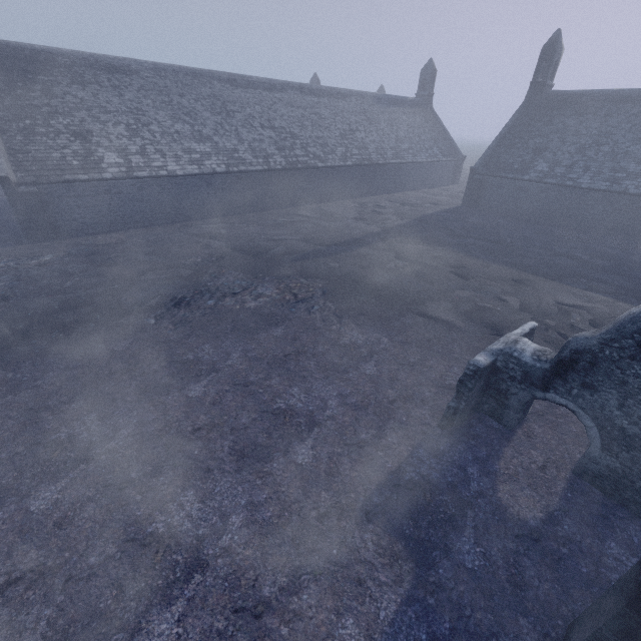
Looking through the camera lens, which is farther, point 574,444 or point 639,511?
point 574,444

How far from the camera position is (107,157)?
60.1 ft

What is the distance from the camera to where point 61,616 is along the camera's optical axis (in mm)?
4422

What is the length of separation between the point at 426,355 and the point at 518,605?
604 cm

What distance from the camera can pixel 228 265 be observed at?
15.3 m

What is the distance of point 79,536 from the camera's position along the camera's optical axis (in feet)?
17.3

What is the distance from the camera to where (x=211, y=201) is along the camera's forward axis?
22.4m

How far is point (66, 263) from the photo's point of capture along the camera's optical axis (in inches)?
578

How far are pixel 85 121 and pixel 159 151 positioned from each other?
3.89m

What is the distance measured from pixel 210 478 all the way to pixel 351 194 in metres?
29.3

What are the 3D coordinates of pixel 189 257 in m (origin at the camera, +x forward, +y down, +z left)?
(15.93, -3.11, 6.50)

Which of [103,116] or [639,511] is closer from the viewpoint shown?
[639,511]

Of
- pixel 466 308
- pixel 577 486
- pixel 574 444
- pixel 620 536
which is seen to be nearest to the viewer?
pixel 620 536

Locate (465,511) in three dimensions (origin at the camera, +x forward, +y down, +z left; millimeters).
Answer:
(5867, 3493, -2649)

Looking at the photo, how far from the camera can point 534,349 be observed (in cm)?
694

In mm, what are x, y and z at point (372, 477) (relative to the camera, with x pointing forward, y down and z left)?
(6363, 3112, -1024)

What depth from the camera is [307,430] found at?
23.9 feet

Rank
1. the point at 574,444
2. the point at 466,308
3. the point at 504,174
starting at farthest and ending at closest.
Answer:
the point at 504,174 → the point at 466,308 → the point at 574,444

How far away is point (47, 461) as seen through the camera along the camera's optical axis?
6371mm

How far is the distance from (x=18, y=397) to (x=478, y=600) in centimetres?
1037

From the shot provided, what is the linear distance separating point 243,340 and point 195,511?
17.3 feet

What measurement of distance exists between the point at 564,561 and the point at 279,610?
4.62m
